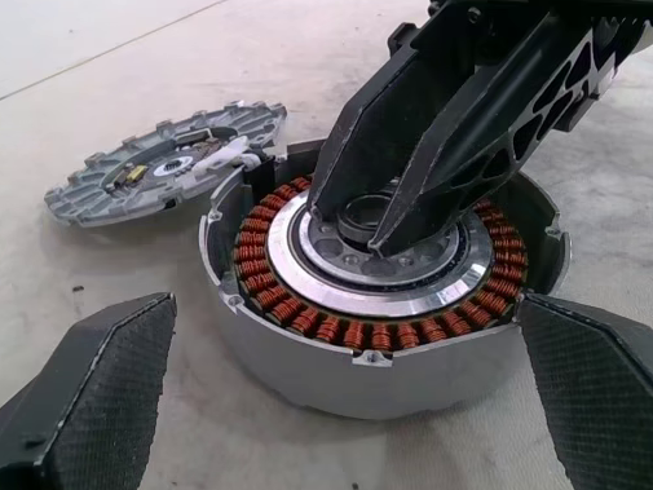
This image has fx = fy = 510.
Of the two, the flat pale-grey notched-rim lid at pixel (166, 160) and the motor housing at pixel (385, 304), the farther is the flat pale-grey notched-rim lid.
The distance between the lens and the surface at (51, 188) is 7 in.
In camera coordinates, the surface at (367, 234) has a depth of 5 in.
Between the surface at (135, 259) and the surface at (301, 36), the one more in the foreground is the surface at (135, 259).
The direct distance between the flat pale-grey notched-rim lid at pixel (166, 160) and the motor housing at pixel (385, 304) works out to 4 in.
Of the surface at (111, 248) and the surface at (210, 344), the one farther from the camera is the surface at (111, 248).
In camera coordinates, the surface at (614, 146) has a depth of 8 in.
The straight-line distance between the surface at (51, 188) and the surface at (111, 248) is 2 in.
